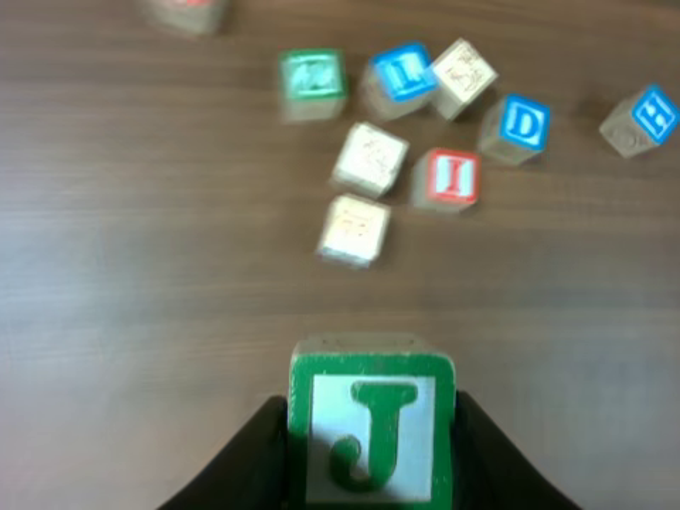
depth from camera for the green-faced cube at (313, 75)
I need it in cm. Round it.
It's roughly 27 cm from the lens.
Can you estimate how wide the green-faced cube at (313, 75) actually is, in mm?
Roughly 37 mm.
